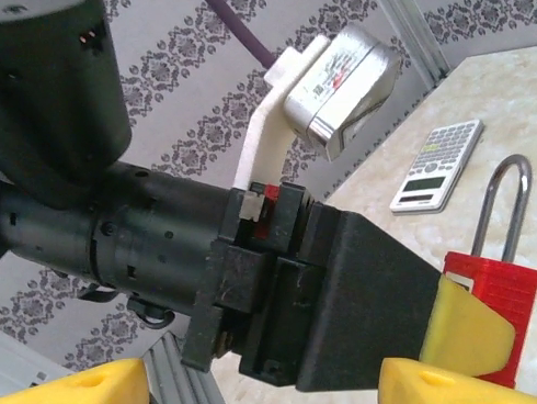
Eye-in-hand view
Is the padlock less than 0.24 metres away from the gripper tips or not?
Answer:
yep
